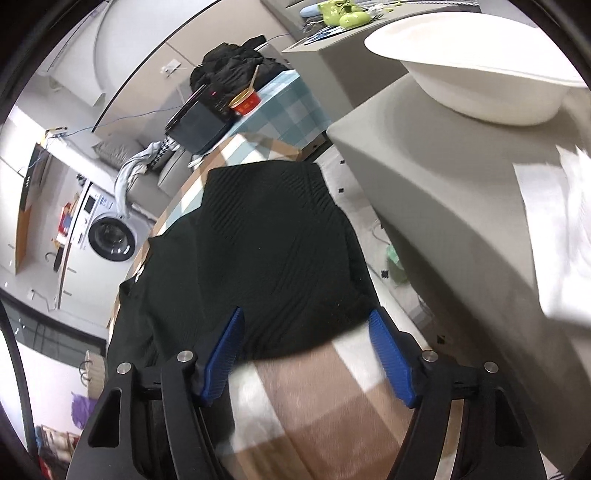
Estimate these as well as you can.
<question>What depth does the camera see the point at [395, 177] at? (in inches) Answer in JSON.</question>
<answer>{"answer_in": 4.7}</answer>
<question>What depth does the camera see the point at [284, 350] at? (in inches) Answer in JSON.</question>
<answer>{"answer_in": 5.9}</answer>
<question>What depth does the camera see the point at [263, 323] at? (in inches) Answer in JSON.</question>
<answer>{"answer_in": 6.4}</answer>
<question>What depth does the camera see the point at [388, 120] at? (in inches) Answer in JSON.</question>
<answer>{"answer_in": 5.2}</answer>
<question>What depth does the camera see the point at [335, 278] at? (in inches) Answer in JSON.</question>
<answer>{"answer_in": 6.0}</answer>
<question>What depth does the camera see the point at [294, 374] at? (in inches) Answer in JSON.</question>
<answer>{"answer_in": 5.5}</answer>
